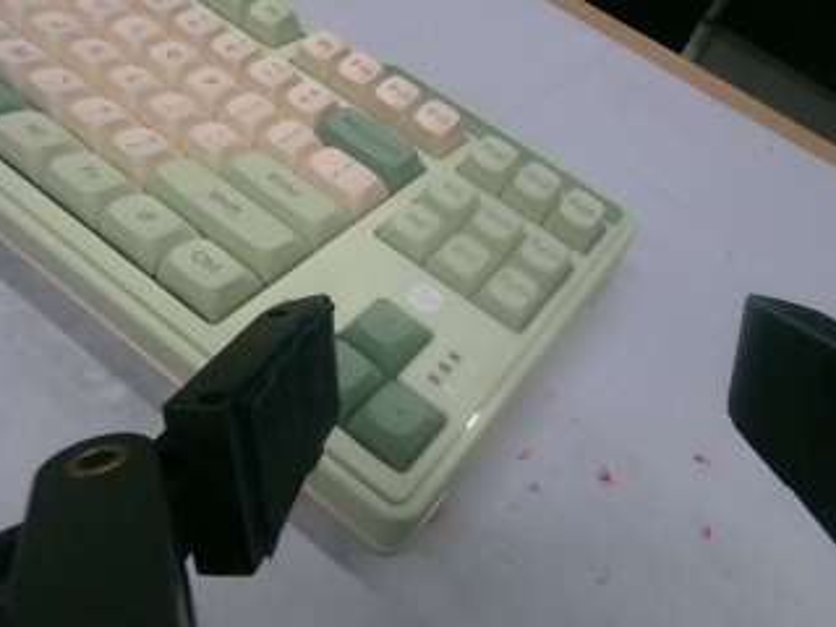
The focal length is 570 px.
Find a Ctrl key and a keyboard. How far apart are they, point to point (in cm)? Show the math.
Ctrl key: at (207, 280), depth ≈ 15.1 cm
Keyboard: at (223, 168), depth ≈ 18.1 cm
Difference across the image ≈ 3.9 cm
Depth difference = 18.1 - 15.1 = 3.0 cm
Total distance = sqrt(difference across the image^2 + depth difference^2) = sqrt(3.9^2 + 3.0^2) = 4.9 cm
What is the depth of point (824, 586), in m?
0.18
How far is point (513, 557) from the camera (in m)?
0.16
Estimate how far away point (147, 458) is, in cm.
6.3
